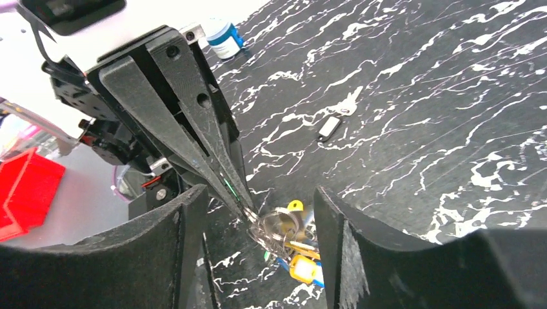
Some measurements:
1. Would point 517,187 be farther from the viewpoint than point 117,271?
yes
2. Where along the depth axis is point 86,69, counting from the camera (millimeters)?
160
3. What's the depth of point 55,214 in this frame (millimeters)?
582
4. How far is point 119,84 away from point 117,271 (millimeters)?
128
